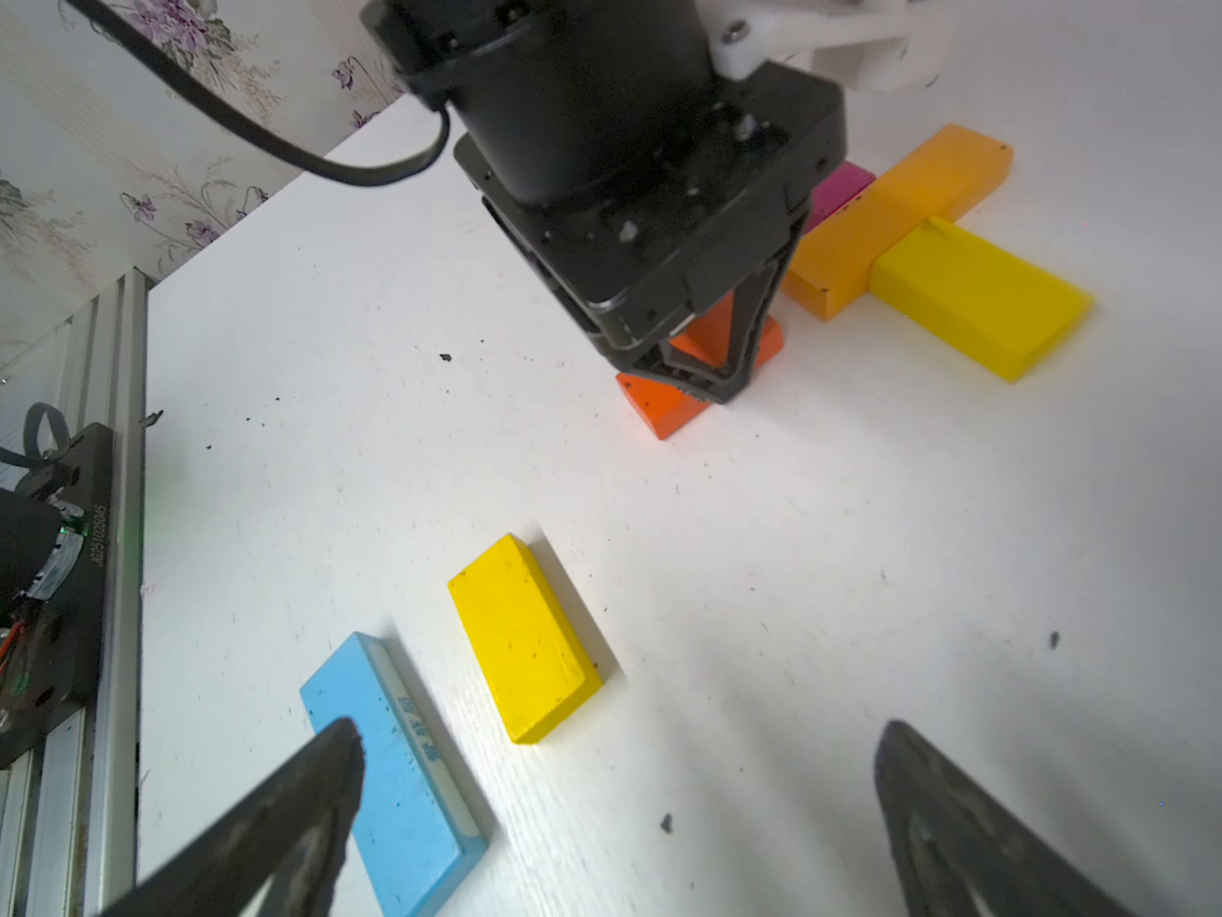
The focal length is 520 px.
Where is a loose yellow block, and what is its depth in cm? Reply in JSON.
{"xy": [520, 636], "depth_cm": 17.1}
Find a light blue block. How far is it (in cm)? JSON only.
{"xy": [386, 762], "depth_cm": 16.8}
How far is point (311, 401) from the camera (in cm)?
29.3
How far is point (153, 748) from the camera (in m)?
0.221
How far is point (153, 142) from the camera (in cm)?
43.7
